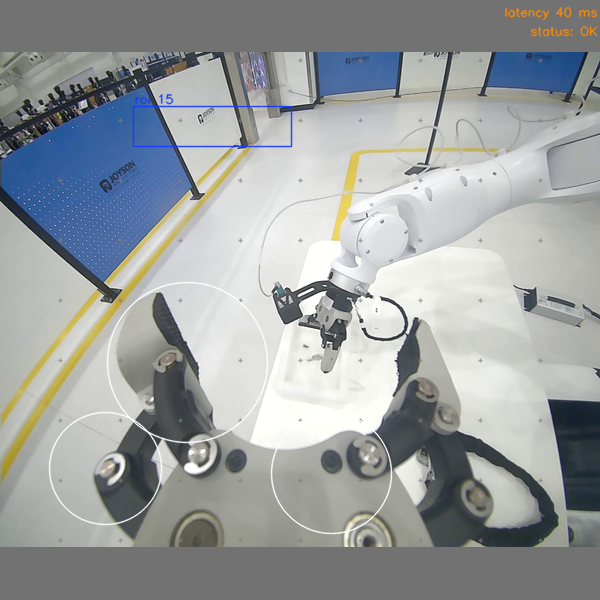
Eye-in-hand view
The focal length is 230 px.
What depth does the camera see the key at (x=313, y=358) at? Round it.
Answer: 0.5 m
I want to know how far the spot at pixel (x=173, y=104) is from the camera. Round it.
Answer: 2.1 m
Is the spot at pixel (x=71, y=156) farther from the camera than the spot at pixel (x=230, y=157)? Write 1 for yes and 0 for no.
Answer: 0
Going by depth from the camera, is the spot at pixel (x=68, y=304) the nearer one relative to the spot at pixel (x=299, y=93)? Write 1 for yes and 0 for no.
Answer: 1
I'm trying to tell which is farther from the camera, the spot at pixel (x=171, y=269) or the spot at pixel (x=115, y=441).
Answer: The spot at pixel (x=171, y=269)
